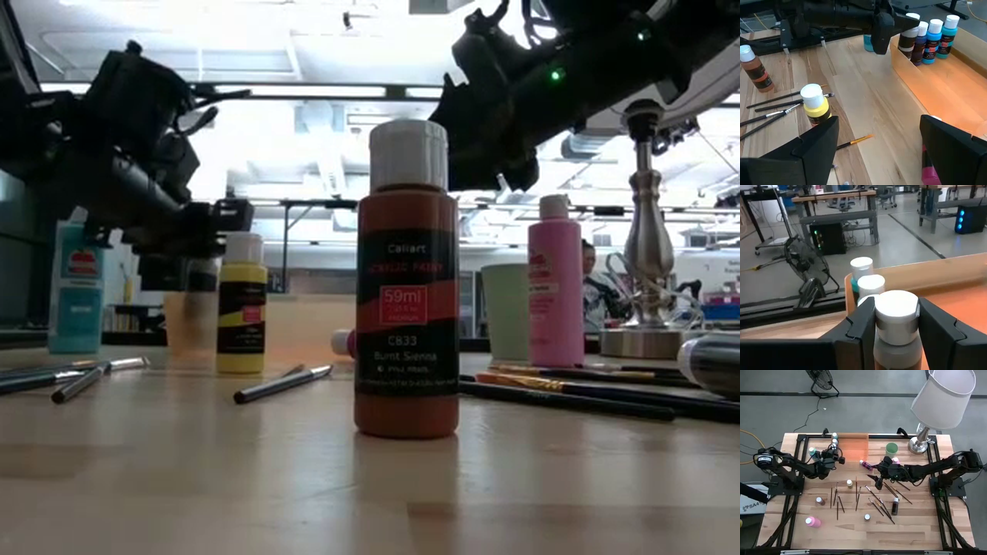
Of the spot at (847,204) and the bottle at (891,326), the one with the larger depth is the spot at (847,204).
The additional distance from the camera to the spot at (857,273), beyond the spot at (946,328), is 0.136 m.
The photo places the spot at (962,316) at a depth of 0.239 m.
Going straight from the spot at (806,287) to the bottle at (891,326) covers 0.232 m.
